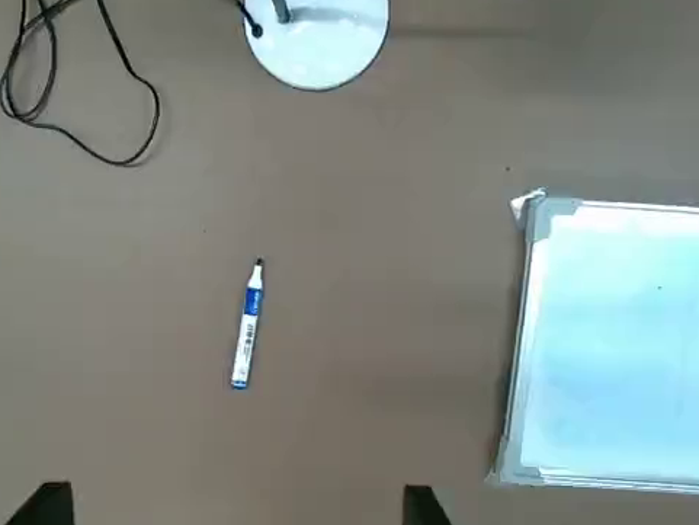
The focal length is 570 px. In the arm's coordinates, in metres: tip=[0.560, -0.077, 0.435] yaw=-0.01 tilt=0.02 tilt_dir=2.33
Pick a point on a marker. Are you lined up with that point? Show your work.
Marker: at (247, 329)
Going straight down, the gripper lands at: (277, 313)
Error right in the image ~ -0.030 m
Error up in the image ~ -0.015 m
Image right, in the arm's axes = (cos(yaw), sin(yaw)) = (cos(-0.01), sin(-0.01)) = (1.000, -0.010)
Image up, in the arm's axes = (-sin(yaw), cos(yaw)) = (0.010, 1.000)
Move = error right * image right + error up * image up = -0.030 * (1.000, -0.010) + (-0.015) * (0.010, 1.000) = (-0.030, -0.015) m
New position = tip + move = (0.560, -0.077) + (-0.030, -0.015) = (0.530, -0.092) m
Length of the move = sqrt((-0.030)**2 + (-0.015)**2) = 0.034 m
Lined up (within 0.02 m)? 0.034 >= 0.02, so no
